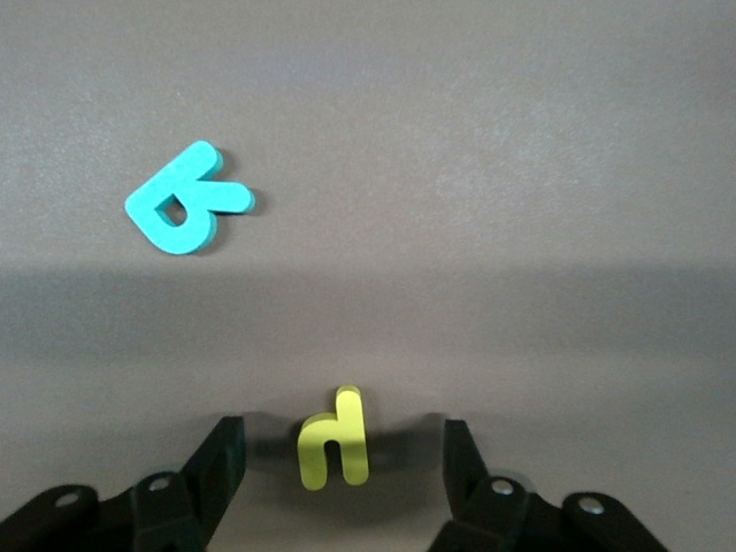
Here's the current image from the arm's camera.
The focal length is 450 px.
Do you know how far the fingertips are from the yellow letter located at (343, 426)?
2 cm.

